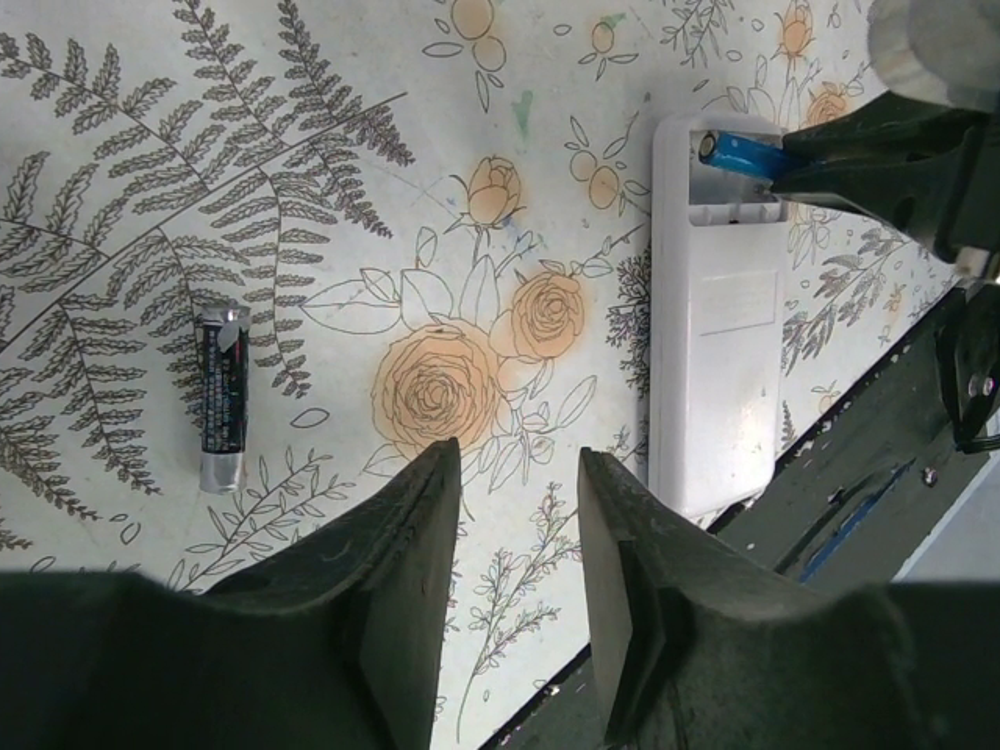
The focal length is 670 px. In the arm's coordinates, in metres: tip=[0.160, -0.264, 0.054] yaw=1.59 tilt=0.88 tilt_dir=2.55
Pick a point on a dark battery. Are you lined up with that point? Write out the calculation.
Dark battery: at (225, 319)
Going straight down, the gripper lands at: (428, 423)
Gap right in the picture ~ -0.051 m
Gap up in the picture ~ 0.033 m
Picture right, in the arm's axes = (cos(yaw), sin(yaw)) = (cos(1.59), sin(1.59)) = (-0.019, 1.000)
Picture up, in the arm's axes = (-sin(yaw), cos(yaw)) = (-1.000, -0.019)
Move = gap right * picture right + gap up * picture up = -0.051 * (-0.019, 1.000) + 0.033 * (-1.000, -0.019) = (-0.032, -0.052) m
Target = tip + move = (0.160, -0.264) + (-0.032, -0.052) = (0.128, -0.316) m
Distance to move = sqrt((-0.032)**2 + (-0.052)**2) = 0.061 m
Lined up (within 0.02 m)? 0.061 >= 0.02, so no
